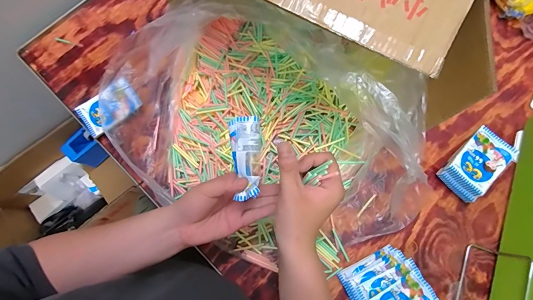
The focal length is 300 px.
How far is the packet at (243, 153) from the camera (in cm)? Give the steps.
Opposite edges: (243, 116), (250, 198)
Physical span ≈ 10.1 cm
Span in the image = sqrt((250 - 243)^2 + (198 - 116)^2) = 82 px
Depth = focal length * physical span / span in the image = 300 * 10.1 / 82 = 37.0 cm
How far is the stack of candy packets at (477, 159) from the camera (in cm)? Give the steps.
Opposite edges: (502, 139), (452, 191)
Physical span ≈ 12.6 cm
Span in the image = sqrt((502 - 452)^2 + (191 - 139)^2) = 72 px
Depth = focal length * physical span / span in the image = 300 * 12.6 / 72 = 52.5 cm
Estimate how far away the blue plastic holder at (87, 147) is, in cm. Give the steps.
Opposite edges: (70, 137), (97, 166)
Physical span ≈ 11.4 cm
Span in the image = sqrt((97 - 70)^2 + (166 - 137)^2) = 40 px
Depth = focal length * physical span / span in the image = 300 * 11.4 / 40 = 85.5 cm
